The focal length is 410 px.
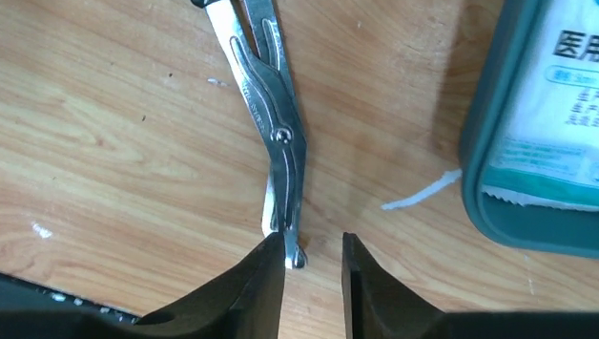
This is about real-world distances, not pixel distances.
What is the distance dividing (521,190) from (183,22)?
0.402ft

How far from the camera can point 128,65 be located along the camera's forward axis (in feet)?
0.453

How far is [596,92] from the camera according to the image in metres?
0.114

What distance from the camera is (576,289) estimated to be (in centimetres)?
15.9

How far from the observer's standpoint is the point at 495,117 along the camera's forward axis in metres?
0.104

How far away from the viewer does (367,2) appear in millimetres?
122

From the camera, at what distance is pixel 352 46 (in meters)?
0.128

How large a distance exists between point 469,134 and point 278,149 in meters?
0.063

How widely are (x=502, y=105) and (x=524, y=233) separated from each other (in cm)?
4.3

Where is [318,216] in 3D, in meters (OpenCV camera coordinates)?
(0.007, 0.018, 0.156)

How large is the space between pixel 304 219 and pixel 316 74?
5.5cm

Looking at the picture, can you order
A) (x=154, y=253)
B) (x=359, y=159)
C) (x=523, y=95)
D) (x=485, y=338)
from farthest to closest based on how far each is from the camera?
1. (x=154, y=253)
2. (x=359, y=159)
3. (x=523, y=95)
4. (x=485, y=338)

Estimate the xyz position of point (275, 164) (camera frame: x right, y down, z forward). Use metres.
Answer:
(-0.008, -0.002, 0.145)

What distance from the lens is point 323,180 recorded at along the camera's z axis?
0.149m

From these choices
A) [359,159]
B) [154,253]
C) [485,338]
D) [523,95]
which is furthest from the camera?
[154,253]

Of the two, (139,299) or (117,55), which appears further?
(139,299)

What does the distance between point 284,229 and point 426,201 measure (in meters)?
0.054

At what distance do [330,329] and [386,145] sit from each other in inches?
3.63

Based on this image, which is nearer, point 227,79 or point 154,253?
point 227,79

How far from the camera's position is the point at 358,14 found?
0.405 ft

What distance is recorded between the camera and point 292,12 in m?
0.125

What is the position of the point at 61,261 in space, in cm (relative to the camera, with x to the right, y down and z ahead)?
(-10.0, 3.9, 17.9)

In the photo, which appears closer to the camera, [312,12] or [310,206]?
[312,12]
